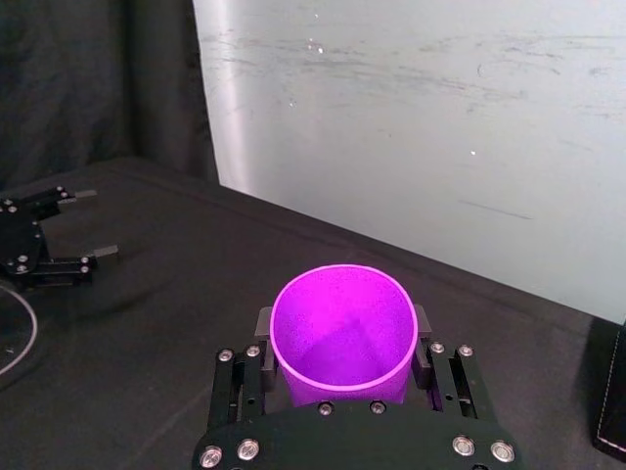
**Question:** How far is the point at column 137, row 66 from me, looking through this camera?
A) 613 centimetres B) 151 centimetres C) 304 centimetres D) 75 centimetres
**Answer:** D

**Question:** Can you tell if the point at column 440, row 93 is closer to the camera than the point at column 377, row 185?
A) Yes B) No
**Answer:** A

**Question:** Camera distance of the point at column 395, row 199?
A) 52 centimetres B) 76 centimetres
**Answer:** B

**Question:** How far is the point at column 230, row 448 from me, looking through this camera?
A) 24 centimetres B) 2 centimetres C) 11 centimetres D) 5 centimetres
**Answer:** C

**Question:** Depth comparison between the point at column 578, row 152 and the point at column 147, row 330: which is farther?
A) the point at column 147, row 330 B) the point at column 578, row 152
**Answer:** B

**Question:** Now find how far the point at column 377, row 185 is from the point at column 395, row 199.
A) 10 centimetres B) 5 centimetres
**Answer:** B

